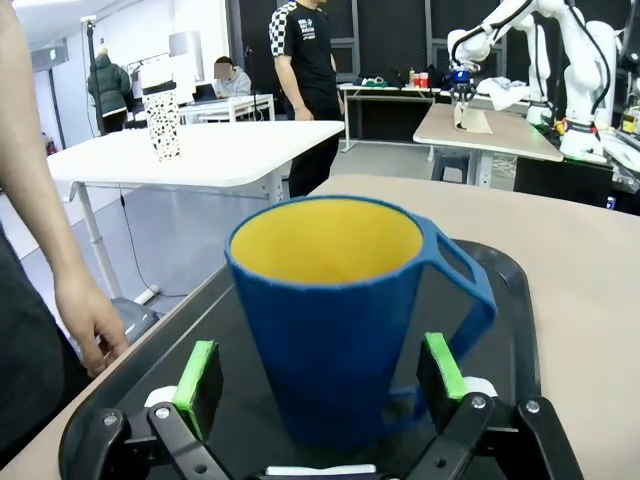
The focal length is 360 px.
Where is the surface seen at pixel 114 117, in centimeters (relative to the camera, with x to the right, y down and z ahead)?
(-264.5, -167.2, 394.6)

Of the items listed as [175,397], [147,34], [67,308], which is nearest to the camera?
[175,397]

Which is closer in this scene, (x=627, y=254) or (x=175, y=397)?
(x=175, y=397)

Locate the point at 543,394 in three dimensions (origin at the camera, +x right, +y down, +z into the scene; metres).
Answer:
(0.147, 0.096, 0.191)

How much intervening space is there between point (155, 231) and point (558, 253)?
2.515 meters

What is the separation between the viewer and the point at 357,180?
0.557 metres

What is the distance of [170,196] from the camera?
3.044 meters

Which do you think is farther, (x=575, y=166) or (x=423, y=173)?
(x=423, y=173)

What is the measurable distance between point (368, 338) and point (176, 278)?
190.8 cm

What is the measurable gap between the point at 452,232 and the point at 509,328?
167 mm

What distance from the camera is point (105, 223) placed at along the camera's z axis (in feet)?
8.593

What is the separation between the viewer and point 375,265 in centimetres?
16.3

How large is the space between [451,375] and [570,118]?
60.02 inches

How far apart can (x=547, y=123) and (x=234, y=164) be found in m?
1.833

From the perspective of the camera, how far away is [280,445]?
17.8 centimetres

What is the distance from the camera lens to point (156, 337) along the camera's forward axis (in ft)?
0.810

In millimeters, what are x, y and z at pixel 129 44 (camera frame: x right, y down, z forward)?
(-3128, -3338, 4720)

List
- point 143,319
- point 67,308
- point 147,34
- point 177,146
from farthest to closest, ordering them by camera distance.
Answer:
point 147,34, point 143,319, point 177,146, point 67,308

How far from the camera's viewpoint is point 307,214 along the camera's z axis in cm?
16.7

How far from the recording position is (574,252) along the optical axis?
33.6 cm

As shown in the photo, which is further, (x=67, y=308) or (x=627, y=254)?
(x=627, y=254)

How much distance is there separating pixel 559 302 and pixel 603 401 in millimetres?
112

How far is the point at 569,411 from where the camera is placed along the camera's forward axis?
0.174m
